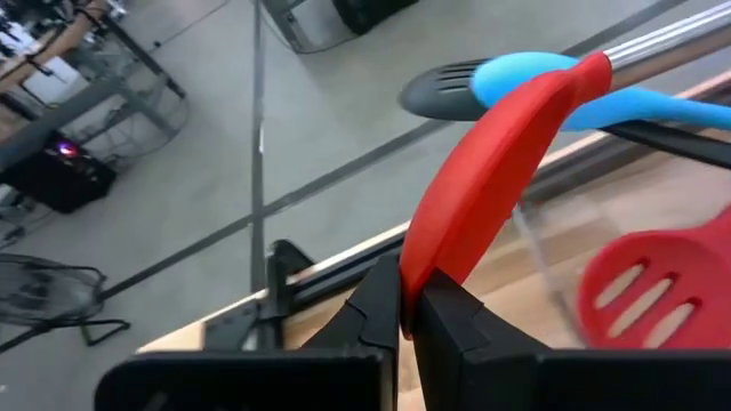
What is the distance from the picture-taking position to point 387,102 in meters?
1.832

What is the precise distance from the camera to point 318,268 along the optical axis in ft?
1.122

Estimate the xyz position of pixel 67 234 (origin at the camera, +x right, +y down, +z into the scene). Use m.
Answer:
(-2.076, 0.175, 2.524)

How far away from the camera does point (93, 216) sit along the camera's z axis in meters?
2.510

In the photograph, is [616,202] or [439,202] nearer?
[439,202]

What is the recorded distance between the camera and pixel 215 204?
1967 millimetres

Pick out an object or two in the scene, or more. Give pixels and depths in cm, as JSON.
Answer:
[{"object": "black spoon", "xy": [440, 83], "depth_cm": 24.7}]

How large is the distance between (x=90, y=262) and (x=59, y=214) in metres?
0.920

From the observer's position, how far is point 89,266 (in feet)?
7.089

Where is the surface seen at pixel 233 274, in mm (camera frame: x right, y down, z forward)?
(-591, 286, 1614)

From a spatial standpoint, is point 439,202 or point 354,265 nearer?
point 439,202

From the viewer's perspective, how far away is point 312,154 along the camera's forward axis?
1.858 m

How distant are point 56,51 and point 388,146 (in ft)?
7.334

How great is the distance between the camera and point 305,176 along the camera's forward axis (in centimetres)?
178.1

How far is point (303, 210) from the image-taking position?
5.433ft

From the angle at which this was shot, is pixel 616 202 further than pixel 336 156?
No

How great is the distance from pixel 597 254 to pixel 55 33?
317.3 centimetres

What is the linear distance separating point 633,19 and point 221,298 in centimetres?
205.2
